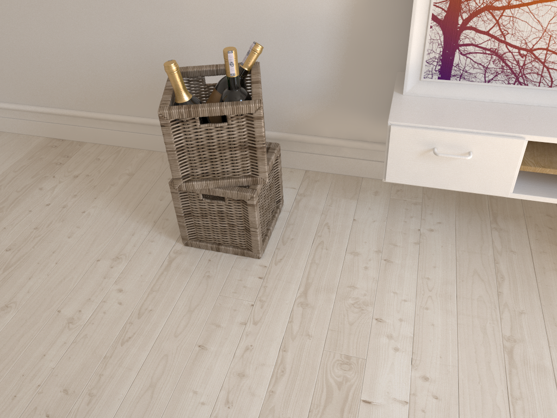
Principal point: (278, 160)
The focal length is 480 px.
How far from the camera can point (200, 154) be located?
4.48ft

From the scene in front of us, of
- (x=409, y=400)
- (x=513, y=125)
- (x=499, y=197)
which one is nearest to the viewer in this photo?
(x=409, y=400)

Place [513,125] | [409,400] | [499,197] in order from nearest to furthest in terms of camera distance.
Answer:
[409,400], [513,125], [499,197]

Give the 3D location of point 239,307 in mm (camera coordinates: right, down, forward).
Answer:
(-114, 424, 1383)

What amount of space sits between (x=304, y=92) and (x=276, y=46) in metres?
0.19

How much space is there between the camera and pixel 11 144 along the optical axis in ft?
7.14

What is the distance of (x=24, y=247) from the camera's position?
1631mm

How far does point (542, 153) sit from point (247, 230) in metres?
0.87

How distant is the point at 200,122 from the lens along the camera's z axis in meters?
1.31

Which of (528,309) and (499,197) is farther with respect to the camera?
(499,197)

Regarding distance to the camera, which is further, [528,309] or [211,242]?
[211,242]

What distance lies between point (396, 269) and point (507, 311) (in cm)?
32

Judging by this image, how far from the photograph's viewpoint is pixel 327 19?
154cm

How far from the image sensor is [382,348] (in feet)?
4.12

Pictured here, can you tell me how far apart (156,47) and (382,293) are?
1171 mm

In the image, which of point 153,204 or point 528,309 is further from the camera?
point 153,204

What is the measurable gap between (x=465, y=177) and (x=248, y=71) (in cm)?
69

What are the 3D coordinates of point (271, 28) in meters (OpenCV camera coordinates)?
(-0.02, -0.45, 1.61)

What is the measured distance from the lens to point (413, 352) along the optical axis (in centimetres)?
124

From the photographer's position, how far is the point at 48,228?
5.59ft

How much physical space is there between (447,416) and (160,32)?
1.48 meters

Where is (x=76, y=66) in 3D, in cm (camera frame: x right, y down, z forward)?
(-82, -38, 194)

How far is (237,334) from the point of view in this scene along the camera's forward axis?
4.30 feet
